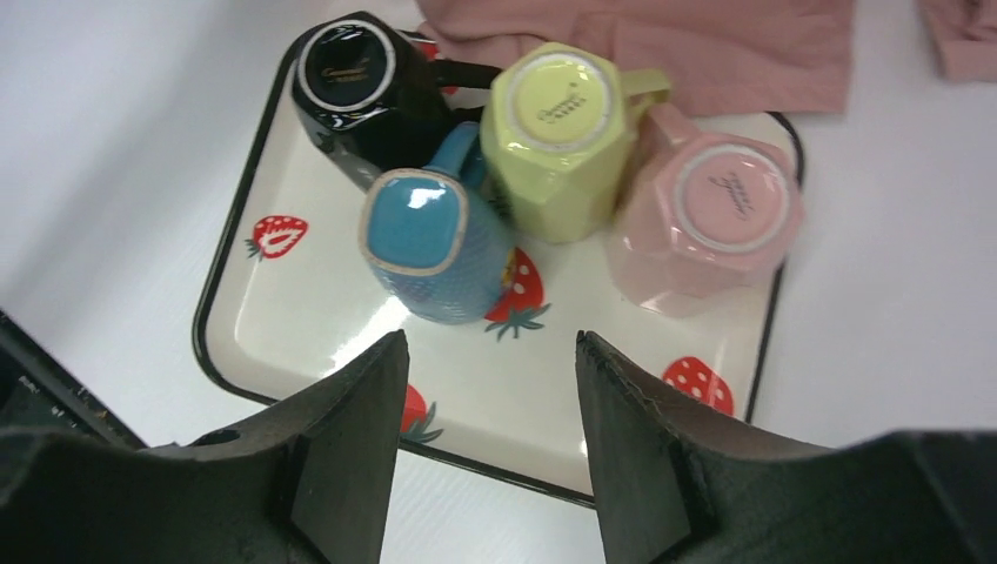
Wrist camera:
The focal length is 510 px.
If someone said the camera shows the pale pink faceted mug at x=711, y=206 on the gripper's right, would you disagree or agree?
agree
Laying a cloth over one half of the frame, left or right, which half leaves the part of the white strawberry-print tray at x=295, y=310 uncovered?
right
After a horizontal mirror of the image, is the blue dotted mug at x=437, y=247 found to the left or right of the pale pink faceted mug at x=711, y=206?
right
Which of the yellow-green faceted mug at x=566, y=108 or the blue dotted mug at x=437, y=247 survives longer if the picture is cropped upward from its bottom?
the yellow-green faceted mug
